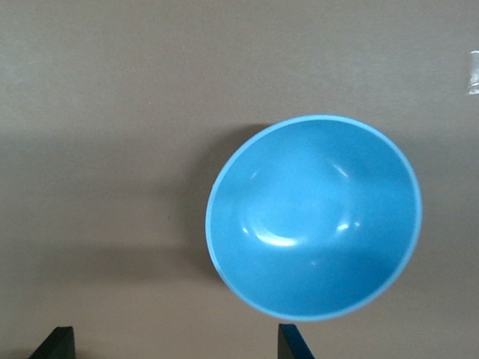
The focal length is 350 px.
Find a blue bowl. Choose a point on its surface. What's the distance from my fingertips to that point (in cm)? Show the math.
Where the fingertips would meet: at (178, 332), depth ≈ 16.4 cm
Blue bowl: at (314, 216), depth ≈ 26.5 cm
Ahead = object depth - fingertip depth = 26.5 - 16.4 = 10.1 cm
Right of the fingertips ≈ 9.9 cm
Down from the fingertips ≈ -5.1 cm
Straight-line distance = sqrt(ahead^2 + right^2 + down^2) = sqrt(10.1^2 + 9.9^2 + (-5.1)^2) = 15.0 cm
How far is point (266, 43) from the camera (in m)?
0.24
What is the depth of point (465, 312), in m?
0.29
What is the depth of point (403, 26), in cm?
23.6
